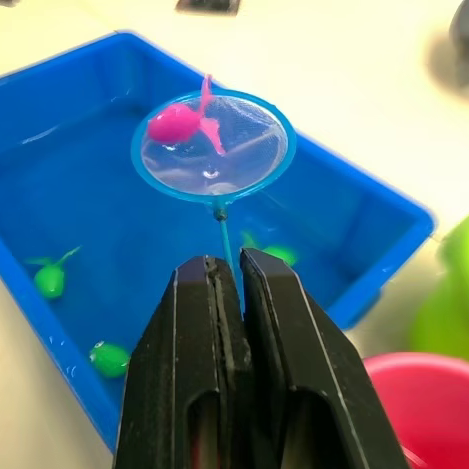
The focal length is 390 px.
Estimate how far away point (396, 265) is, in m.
0.201
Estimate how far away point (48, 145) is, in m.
0.353
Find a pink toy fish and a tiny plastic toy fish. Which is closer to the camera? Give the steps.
Pink toy fish: at (178, 122), depth ≈ 18.6 cm
Tiny plastic toy fish: at (49, 277), depth ≈ 26.0 cm
Comparison: 18.6 < 26.0
Closer to the camera: pink toy fish
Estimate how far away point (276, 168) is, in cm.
17.2
